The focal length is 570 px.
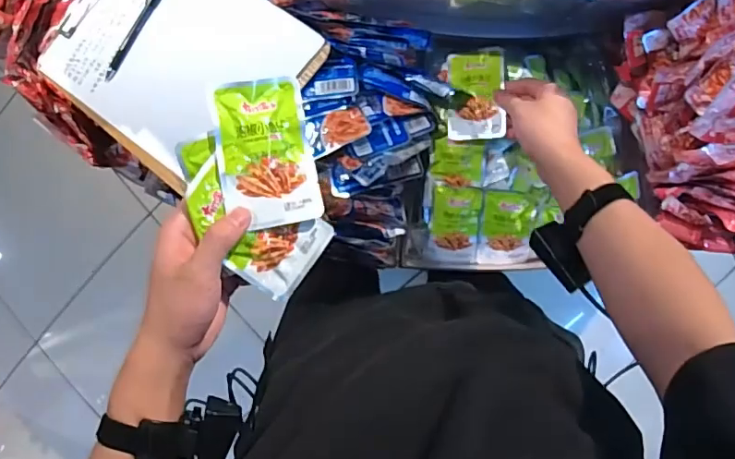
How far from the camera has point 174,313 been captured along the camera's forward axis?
0.37m

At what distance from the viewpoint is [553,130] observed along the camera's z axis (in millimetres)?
515

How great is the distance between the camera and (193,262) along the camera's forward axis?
0.37 m

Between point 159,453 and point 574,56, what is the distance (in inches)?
24.76

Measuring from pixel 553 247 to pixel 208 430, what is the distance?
341 millimetres

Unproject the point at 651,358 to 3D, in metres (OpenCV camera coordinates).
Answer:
(0.212, 0.090, 0.377)

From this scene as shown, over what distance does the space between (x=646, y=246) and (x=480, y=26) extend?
34.1 cm

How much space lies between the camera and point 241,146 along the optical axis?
0.39 m

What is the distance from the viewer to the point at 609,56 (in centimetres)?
64.5

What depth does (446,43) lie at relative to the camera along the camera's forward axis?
0.67 m

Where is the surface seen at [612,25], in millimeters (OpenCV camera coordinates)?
(296, -253, 614)

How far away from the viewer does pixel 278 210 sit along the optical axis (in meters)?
0.40

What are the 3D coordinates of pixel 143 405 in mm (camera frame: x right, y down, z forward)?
(-158, 121, 364)

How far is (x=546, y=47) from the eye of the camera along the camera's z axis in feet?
2.18

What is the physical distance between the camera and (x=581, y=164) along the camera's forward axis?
0.48 m
